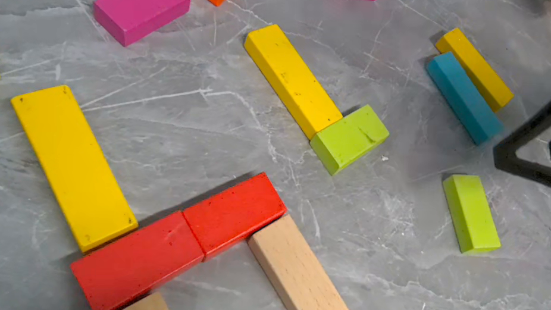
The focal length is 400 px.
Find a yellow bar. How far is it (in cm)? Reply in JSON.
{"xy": [90, 197], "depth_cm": 21.6}
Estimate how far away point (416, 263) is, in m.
0.301
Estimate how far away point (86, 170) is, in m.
0.220
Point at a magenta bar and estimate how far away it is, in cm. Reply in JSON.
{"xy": [137, 9], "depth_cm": 27.4}
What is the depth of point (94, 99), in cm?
25.2
